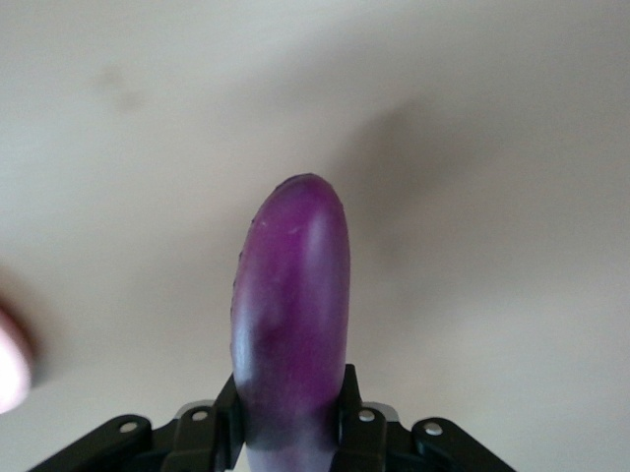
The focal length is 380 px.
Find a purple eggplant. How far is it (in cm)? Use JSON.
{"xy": [291, 284], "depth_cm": 11.1}
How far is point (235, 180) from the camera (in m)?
0.278
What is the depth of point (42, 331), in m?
0.379
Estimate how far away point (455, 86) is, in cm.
23.4
